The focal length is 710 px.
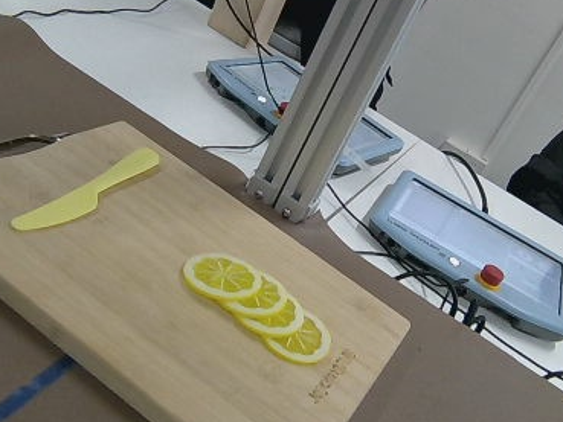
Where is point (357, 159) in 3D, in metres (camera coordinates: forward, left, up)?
(1.061, -0.116, 0.079)

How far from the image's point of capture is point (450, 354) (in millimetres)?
615

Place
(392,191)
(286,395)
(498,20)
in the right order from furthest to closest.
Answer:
1. (498,20)
2. (392,191)
3. (286,395)

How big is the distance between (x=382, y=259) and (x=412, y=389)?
1.169 ft

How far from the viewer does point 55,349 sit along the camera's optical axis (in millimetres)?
449

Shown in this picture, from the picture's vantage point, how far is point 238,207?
63.5cm

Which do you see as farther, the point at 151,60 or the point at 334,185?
the point at 151,60

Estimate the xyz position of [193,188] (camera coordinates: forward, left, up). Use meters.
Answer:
(0.629, 0.078, 0.020)

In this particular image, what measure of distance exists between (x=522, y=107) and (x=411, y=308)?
195.3cm

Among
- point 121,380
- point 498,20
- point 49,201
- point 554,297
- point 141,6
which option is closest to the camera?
point 121,380

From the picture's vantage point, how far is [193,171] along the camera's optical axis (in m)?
0.651

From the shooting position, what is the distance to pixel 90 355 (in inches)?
17.30

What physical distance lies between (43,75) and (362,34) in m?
0.335

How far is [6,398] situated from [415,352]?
32.8 centimetres

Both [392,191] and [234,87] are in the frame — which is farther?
[234,87]

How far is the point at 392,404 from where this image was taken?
0.532 metres

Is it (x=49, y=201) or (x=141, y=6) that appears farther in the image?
(x=141, y=6)

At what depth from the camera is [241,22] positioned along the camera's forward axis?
132.6 cm

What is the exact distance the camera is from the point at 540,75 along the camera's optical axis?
233.7 centimetres

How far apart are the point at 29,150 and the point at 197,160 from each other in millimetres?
157

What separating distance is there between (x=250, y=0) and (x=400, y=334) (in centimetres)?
89.2

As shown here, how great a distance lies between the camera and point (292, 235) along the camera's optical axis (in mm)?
648

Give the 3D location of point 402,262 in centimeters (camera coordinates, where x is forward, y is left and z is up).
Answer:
(91.1, -15.7, -6.7)
